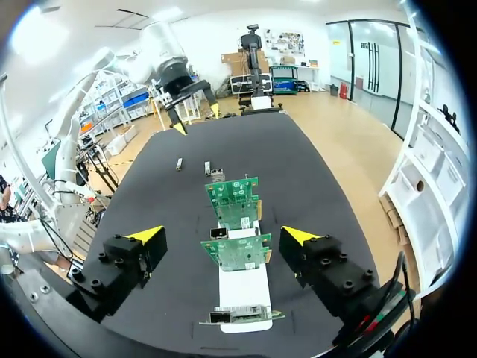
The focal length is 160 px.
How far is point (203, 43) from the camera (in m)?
2.528
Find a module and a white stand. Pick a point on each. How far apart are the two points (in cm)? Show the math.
Module: pixel (237, 208), depth ≈ 22.0 cm
White stand: pixel (244, 287), depth ≈ 20.4 cm
Gap in the image plane ≈ 13.5 cm
Depth gap = 22.0 - 20.4 = 1.6 cm
Distance = √(gap in the image plane² + depth gap²) = √(13.5² + 1.6²) = 13.6 cm
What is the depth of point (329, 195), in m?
0.307
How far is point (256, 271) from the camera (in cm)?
22.2
